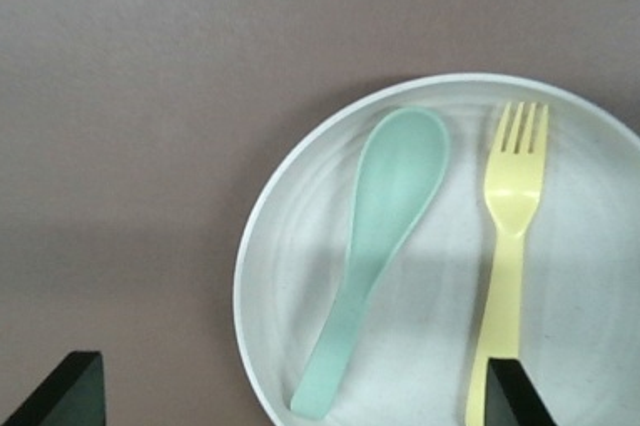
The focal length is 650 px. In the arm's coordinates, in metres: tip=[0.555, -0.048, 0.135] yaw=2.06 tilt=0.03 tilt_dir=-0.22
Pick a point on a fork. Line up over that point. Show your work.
Fork: pixel (515, 162)
Going straight down, the gripper lands at: (320, 250)
Gap right in the image ≈ 0.087 m
Gap up in the image ≈ 0.041 m
Image right, in the arm's axes = (cos(yaw), sin(yaw)) = (cos(2.06), sin(2.06)) = (-0.470, 0.883)
Image up, in the arm's axes = (-sin(yaw), cos(yaw)) = (-0.883, -0.470)
Move = gap right * image right + gap up * image up = 0.087 * (-0.470, 0.883) + 0.041 * (-0.883, -0.470) = (-0.077, 0.058) m
New position = tip + move = (0.555, -0.048) + (-0.077, 0.058) = (0.478, 0.010) m
Length of the move = sqrt((-0.077)^2 + 0.058^2) = 0.096 m
Already lined up (within 0.02 m)? 0.096 >= 0.02, so no
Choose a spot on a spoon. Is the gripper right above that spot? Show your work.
Spoon: pixel (406, 149)
Going straight down, the gripper lands at: (320, 250)
Gap right in the image ≈ 0.039 m
Gap up in the image ≈ 0.047 m
Image right, in the arm's axes = (cos(yaw), sin(yaw)) = (cos(2.06), sin(2.06)) = (-0.470, 0.883)
Image up, in the arm's axes = (-sin(yaw), cos(yaw)) = (-0.883, -0.470)
Move = gap right * image right + gap up * image up = 0.039 * (-0.470, 0.883) + 0.047 * (-0.883, -0.470) = (-0.060, 0.012) m
New position = tip + move = (0.555, -0.048) + (-0.060, 0.012) = (0.495, -0.036) m
Length of the move = sqrt((-0.060)^2 + 0.012^2) = 0.061 m
Lined up (within 0.02 m)? 0.061 >= 0.02, so no
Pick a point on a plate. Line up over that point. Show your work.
Plate: pixel (610, 321)
Going straight down, the gripper lands at: (320, 250)
Gap right in the image ≈ 0.135 m
Gap up in the image ≈ -0.037 m
Image right, in the arm's axes = (cos(yaw), sin(yaw)) = (cos(2.06), sin(2.06)) = (-0.470, 0.883)
Image up, in the arm's axes = (-sin(yaw), cos(yaw)) = (-0.883, -0.470)
Move = gap right * image right + gap up * image up = 0.135 * (-0.470, 0.883) + (-0.037) * (-0.883, -0.470) = (-0.031, 0.137) m
New position = tip + move = (0.555, -0.048) + (-0.031, 0.137) = (0.524, 0.089) m
Length of the move = sqrt((-0.031)^2 + 0.137^2) = 0.140 m
Already lined up (within 0.02 m)? 0.140 >= 0.02, so no
